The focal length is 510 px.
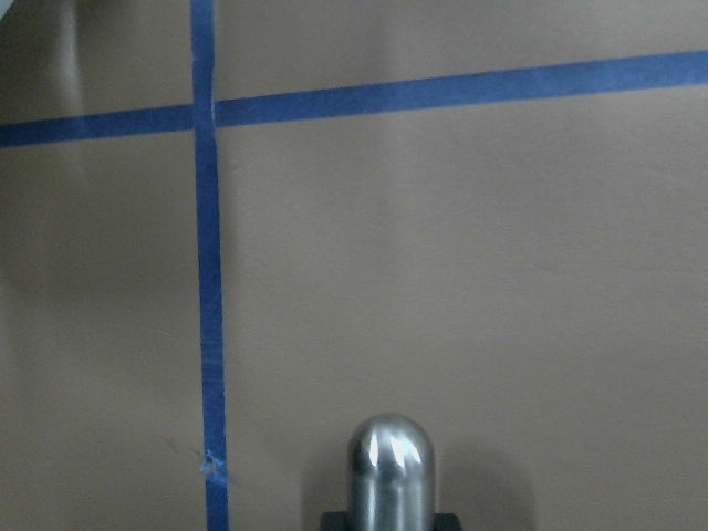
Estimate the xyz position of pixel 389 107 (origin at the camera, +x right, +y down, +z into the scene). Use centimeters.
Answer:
(1.2, -5.4, 17.4)

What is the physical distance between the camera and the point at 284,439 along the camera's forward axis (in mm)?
190

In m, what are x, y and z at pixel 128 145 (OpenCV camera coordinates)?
(-0.089, -0.049, 0.203)

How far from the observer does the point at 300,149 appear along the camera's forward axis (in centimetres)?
18.3

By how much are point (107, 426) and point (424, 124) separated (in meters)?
0.173

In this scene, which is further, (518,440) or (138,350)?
(138,350)

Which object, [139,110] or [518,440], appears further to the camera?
[139,110]

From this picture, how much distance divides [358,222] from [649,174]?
9.1cm

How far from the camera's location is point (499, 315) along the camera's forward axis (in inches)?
6.56

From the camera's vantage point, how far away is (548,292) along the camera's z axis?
6.39 inches

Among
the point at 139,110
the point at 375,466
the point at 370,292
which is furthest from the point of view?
the point at 139,110

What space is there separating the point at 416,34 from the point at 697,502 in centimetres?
17.0

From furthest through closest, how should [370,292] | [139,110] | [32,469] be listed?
[32,469] → [139,110] → [370,292]

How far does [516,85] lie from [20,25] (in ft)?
0.671

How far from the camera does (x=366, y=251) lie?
17.8cm

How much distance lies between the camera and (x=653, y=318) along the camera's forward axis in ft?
0.506

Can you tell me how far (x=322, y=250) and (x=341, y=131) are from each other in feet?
0.138

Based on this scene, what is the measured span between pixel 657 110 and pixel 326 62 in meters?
0.106

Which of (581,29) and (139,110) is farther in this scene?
(139,110)

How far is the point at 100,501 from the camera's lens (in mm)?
215

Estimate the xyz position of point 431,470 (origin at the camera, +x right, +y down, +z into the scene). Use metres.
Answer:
(0.023, 0.061, 0.155)

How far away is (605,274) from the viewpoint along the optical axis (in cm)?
15.8

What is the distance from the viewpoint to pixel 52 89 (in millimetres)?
212
